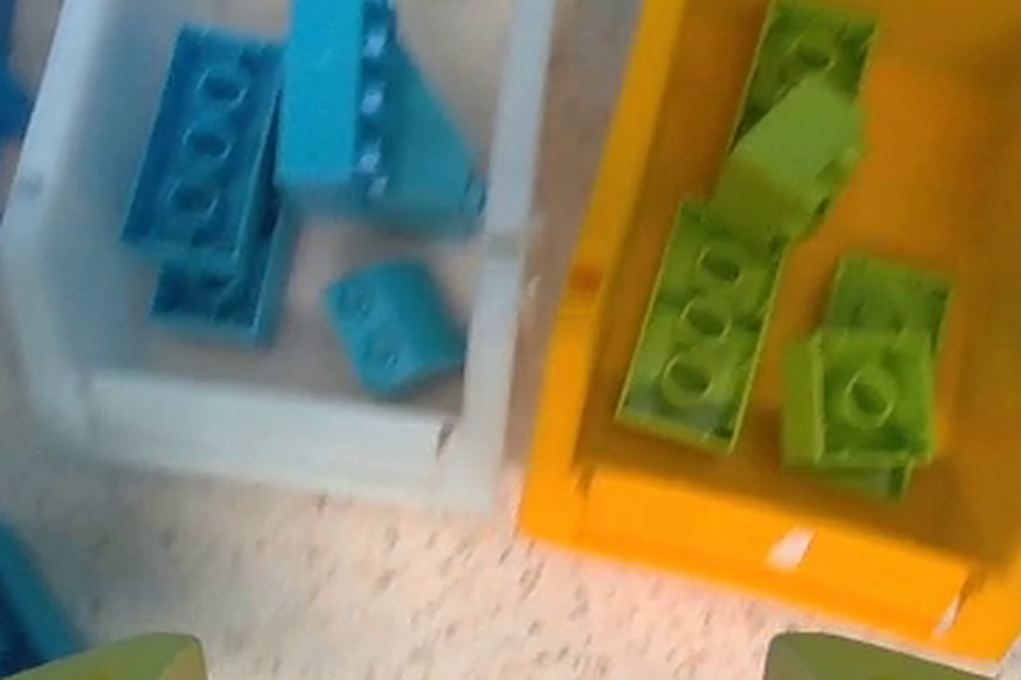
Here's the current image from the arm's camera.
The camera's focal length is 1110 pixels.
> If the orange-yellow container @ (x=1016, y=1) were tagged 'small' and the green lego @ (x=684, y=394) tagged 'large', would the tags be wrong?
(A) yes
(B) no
(A)
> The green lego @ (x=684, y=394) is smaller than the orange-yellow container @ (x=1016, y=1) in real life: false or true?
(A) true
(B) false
(A)
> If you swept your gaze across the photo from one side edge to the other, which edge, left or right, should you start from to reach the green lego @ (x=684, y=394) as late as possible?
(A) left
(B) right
(A)
